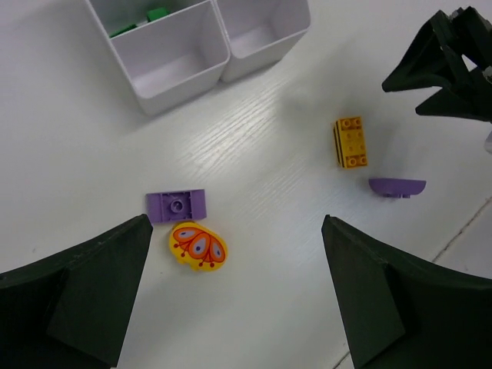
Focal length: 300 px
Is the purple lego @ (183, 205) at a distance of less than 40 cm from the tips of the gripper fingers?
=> Yes.
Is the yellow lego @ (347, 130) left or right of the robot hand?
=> Right.
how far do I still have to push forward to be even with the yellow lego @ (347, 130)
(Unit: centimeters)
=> 20.8 cm.
